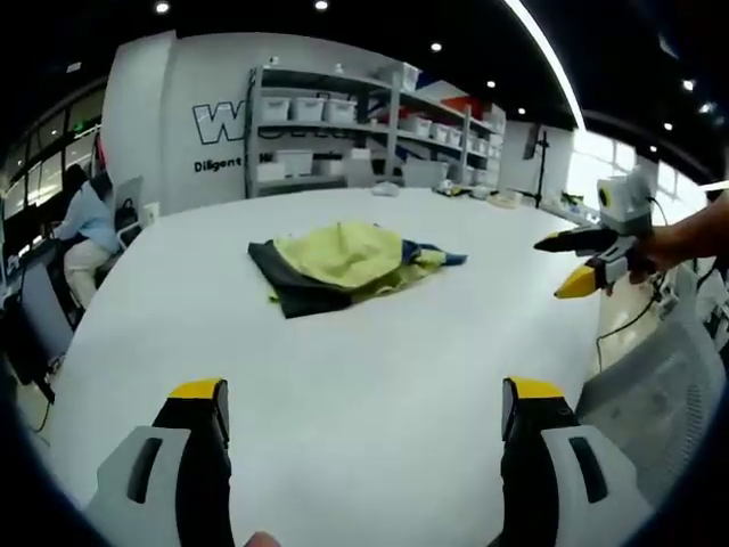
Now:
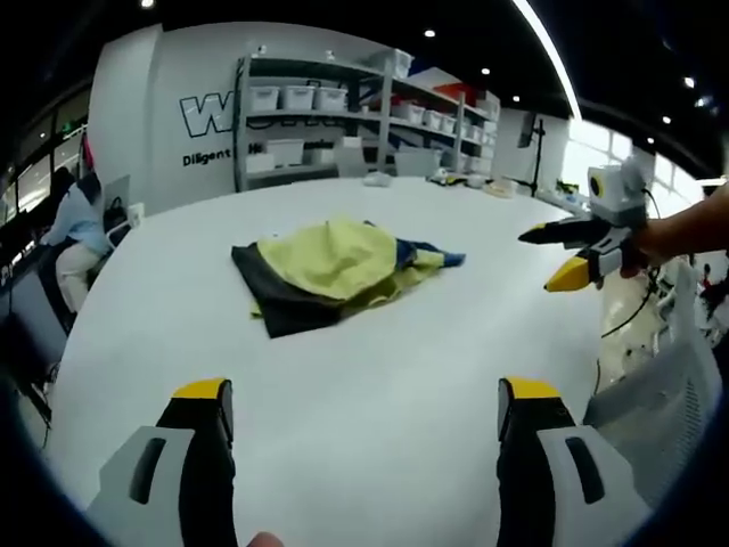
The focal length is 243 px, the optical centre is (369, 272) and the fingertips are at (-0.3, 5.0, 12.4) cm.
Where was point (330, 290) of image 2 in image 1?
[342, 280]
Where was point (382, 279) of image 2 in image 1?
[388, 272]
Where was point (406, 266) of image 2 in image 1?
[410, 262]
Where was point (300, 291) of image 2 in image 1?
[313, 280]
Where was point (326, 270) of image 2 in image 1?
[338, 263]
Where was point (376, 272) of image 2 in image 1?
[383, 266]
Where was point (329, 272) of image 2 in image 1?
[341, 265]
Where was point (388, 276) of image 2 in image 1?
[395, 269]
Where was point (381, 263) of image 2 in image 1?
[388, 259]
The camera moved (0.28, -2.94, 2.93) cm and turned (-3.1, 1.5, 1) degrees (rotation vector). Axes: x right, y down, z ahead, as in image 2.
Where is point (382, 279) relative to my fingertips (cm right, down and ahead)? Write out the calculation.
Match in image 1: (388, 272)
Lens distortion: small
With the camera's turn undone = (388, 272) rotated by (3.1, -1.5, -1) degrees = (382, 259)
Disparity in y = 259 − 279 = -20 px
Pixels from centre = 259 − 272 = -13 px
Depth = (focal length × move down − pixels from centre × move ahead) / disparity = (243 × (-2.94) − (-13) × 2.93) / (-20) = (-714.42 − (-38.09)) / (-20) = -676.33 / (-20) = 33.8 cm
Right of the camera = (x − centre x) × depth / focal length = (382 − 369) × 33.8 / 243 = 1.8 cm
Down from the camera = (y − centre y) × depth / focal length = (279 − 272) × 33.8 / 243 = 1.0 cm
From the fingertips = (right, down, depth) − fingertips = (1.8, 1.0, 33.8) − (-0.3, 5.0, 12.4) = (2.1, -4.0, 21.4) cm
Would the fingertips close on that exact spot? no
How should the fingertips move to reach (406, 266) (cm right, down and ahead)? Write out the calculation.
Match in image 1: (410, 262)
Lens distortion: small
With the camera's turn undone = (410, 262) rotated by (3.1, -1.5, -1) degrees = (403, 248)
Disparity in y = 248 − 266 = -18 px
Pixels from centre = 248 − 272 = -24 px
Depth = (focal length × move down − pixels from centre × move ahead) / disparity = (243 × (-2.94) − (-24) × 2.93) / (-18) = (-714.42 − (-70.32)) / (-18) = -644.1 / (-18) = 35.8 cm
Right of the camera = (x − centre x) × depth / focal length = (406 − 369) × 35.8 / 243 = 5.5 cm
Down from the camera = (y − centre y) × depth / focal length = (266 − 272) × 35.8 / 243 = -0.9 cm
From the fingertips = (right, down, depth) − fingertips = (5.5, -0.9, 35.8) − (-0.3, 5.0, 12.4) = (5.8, -5.9, 23.4) cm
Would the fingertips close on that exact spot? no
